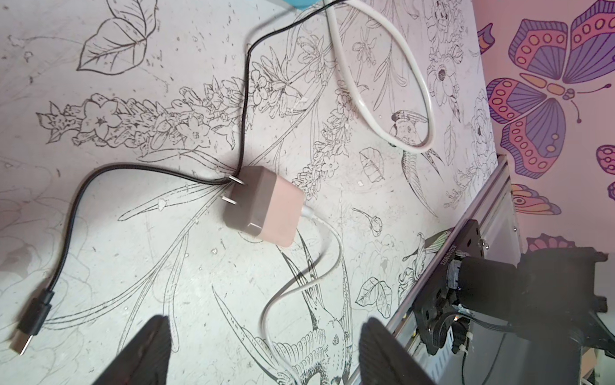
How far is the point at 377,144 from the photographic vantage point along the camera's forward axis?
1.081 ft

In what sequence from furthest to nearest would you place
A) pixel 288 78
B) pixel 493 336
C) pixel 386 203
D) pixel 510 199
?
pixel 510 199 → pixel 493 336 → pixel 386 203 → pixel 288 78

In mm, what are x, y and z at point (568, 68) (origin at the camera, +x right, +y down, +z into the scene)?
(408, -189, 524)

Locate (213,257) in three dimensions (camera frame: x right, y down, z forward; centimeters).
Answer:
(-6.3, 3.9, 19.6)

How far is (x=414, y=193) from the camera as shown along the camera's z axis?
38.8 centimetres

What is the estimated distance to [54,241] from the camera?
13.3 cm

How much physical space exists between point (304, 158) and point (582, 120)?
542 millimetres

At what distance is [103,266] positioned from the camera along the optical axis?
149mm

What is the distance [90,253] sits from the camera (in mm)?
145

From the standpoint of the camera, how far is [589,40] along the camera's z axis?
19.51 inches

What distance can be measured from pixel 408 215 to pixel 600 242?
0.467 metres

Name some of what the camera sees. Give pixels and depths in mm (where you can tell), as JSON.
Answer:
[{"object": "pink charger", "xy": [263, 206], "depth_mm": 190}, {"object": "black cable", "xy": [247, 62]}, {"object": "thin white cable", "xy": [264, 318]}]

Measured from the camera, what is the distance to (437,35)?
16.94 inches

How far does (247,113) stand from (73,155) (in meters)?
0.110

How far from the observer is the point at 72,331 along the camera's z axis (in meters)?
0.142

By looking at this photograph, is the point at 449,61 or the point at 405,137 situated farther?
the point at 449,61

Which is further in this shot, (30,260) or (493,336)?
(493,336)

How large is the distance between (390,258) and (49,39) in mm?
338
